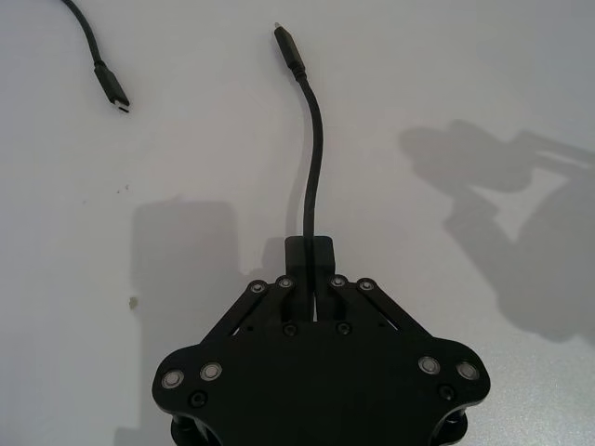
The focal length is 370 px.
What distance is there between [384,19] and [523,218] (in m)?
0.149

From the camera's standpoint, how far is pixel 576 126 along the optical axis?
8.17 inches

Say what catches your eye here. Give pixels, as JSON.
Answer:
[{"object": "cable", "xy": [311, 167]}]

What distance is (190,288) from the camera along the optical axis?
17.5 cm

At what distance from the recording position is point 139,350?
16.5cm

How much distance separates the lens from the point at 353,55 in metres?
0.222

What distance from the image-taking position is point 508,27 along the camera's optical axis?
9.10 inches

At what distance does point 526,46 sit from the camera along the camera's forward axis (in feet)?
0.742

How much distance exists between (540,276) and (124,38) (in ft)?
0.894

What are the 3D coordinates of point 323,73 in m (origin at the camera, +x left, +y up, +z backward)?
(-0.016, 0.090, -0.217)

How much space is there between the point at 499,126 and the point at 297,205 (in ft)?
0.412

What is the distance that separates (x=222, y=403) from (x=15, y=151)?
19.4cm

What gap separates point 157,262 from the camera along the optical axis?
179 millimetres

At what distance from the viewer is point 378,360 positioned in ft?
0.331

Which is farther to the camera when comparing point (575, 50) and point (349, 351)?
point (575, 50)

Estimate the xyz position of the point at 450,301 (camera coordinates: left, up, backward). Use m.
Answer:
(-0.073, -0.037, -0.174)

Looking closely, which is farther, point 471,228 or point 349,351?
point 471,228

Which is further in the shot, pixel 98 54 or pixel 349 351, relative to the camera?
pixel 98 54
